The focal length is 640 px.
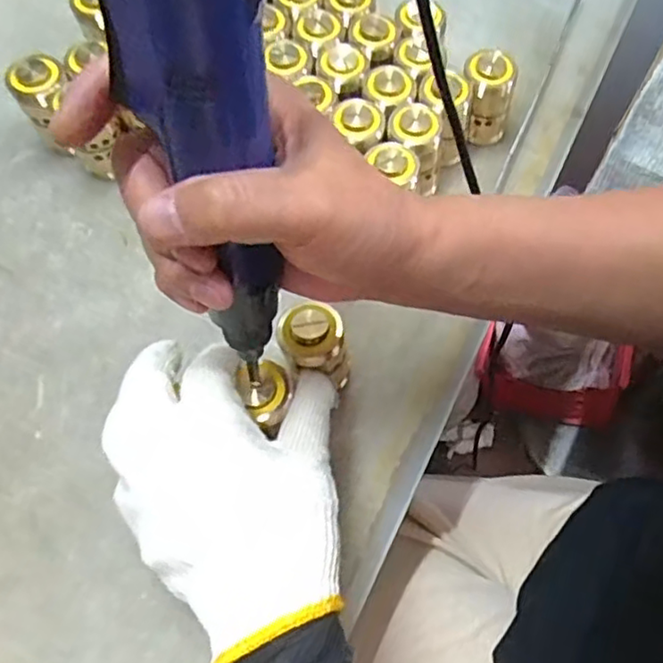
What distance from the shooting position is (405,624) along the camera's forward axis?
435mm

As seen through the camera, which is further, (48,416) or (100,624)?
(48,416)

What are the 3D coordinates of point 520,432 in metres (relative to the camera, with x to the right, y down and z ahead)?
(0.351, 0.186, 1.144)

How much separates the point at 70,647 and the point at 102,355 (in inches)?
6.84

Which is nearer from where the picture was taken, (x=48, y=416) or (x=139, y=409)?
(x=139, y=409)

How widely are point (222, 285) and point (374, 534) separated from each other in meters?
0.20

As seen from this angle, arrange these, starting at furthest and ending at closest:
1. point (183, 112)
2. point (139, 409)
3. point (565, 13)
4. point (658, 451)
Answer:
point (658, 451) → point (565, 13) → point (139, 409) → point (183, 112)

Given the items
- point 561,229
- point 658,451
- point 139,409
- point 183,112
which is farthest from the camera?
point 658,451

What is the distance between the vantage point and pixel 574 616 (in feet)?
1.29

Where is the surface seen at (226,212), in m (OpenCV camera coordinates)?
(-0.034, -0.040, 0.225)

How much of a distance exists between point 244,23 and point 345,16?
1.057 feet

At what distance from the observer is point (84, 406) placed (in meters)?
0.43

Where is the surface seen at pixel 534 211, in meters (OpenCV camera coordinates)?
(0.101, -0.059, 0.307)

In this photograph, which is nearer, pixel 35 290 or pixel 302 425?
pixel 302 425

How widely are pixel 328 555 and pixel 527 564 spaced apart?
266mm

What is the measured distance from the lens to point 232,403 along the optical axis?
331 millimetres

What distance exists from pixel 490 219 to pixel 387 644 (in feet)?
0.98

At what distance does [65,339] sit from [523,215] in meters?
0.31

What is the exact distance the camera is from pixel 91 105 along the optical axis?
0.23 meters

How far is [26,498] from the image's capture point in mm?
413

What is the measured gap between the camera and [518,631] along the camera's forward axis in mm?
434

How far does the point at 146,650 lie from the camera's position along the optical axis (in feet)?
1.20

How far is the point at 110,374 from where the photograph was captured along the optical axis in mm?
442
